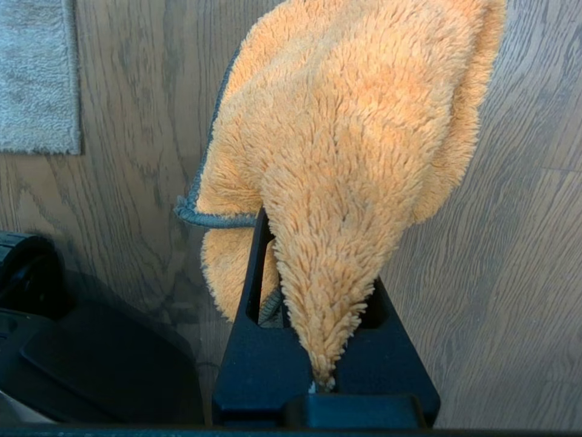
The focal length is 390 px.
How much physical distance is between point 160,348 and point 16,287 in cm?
19.5

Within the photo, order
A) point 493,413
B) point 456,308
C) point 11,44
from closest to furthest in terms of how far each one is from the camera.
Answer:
point 11,44 → point 456,308 → point 493,413

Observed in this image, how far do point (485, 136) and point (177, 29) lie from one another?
357 millimetres

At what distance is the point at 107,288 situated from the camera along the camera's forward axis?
535 millimetres

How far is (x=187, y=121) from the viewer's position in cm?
43.9

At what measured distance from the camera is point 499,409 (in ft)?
2.066

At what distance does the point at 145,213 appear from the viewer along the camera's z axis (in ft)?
1.599

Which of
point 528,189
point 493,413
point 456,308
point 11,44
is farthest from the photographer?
point 493,413

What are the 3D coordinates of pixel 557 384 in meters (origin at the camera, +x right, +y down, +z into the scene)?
(0.405, 0.253, 0.606)

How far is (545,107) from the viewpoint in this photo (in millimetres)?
433

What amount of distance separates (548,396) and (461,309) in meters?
0.233

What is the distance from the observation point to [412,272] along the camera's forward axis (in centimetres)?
52.0

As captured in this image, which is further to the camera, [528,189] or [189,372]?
[189,372]

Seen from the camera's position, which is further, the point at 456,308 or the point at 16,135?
the point at 456,308

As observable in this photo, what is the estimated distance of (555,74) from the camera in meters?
0.419

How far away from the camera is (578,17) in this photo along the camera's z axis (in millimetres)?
398

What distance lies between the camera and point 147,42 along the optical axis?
404mm

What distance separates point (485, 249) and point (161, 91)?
17.35 inches

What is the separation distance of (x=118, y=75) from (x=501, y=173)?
1.482 feet

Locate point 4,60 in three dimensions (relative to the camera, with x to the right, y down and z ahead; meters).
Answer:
(-0.304, -0.168, 0.392)

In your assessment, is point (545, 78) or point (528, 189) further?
point (528, 189)

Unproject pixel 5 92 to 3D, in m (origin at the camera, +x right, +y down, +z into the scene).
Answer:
(-0.311, -0.137, 0.403)

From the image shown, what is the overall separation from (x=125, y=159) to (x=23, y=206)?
0.532 ft
